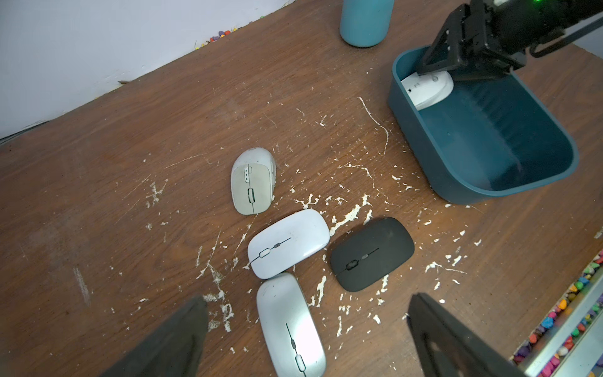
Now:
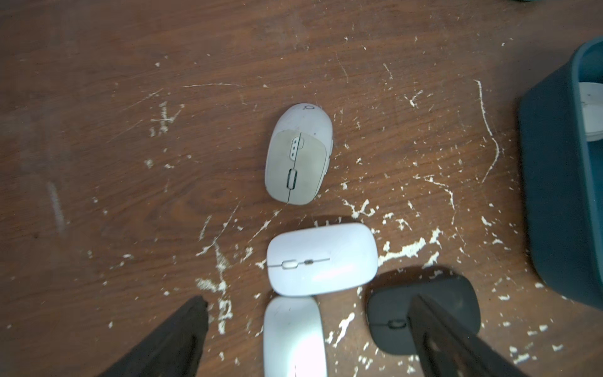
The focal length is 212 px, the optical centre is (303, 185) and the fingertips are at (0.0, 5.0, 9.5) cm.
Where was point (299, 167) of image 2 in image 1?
[253, 185]
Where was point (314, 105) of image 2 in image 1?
[257, 147]
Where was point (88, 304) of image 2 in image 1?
[116, 351]
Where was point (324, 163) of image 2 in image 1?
[269, 177]
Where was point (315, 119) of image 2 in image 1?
[256, 153]
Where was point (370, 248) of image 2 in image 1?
[320, 221]
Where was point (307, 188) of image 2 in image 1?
[263, 197]
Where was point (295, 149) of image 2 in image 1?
[247, 174]
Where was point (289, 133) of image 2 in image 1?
[241, 167]
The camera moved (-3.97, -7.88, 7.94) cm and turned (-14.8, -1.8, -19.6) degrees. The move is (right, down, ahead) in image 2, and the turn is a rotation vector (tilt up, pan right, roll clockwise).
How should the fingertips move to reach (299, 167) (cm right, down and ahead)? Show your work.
Match in image 1: (253, 185)
Lens distortion: small
Corrected for the turn = (253, 185) rotated by (14.8, 1.8, 19.6) degrees = (270, 114)
Parallax in y = 114 - 167 = -53 px
Pixels from centre = 114 - 185 = -71 px
Depth = (focal length * move down - pixels from centre * move ahead) / parallax = (212 * (-7.88) - (-71) * 7.94) / (-53) = (-1670.56 - (-563.74)) / (-53) = -1106.82 / (-53) = 20.9 cm
Right of the camera ~ -0.4 cm
Down from the camera ~ -1.6 cm
Offset = (right, down, depth) - fingertips = (-0.4, -1.6, 20.9) - (0.0, 5.0, 9.5) = (-0.4, -6.6, 11.4) cm
Between the fingers? no
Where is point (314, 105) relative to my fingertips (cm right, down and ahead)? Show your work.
Match in image 1: (257, 147)
Lens distortion: small, but non-square pixels can throw off triangulation
Depth by eye ~ 23.4 cm
Right of the camera ~ 1.3 cm
Down from the camera ~ -8.3 cm
Offset = (right, down, depth) - fingertips = (1.3, -8.3, 23.4) - (0.0, 5.0, 9.5) = (1.3, -13.3, 13.9) cm
Between the fingers? no
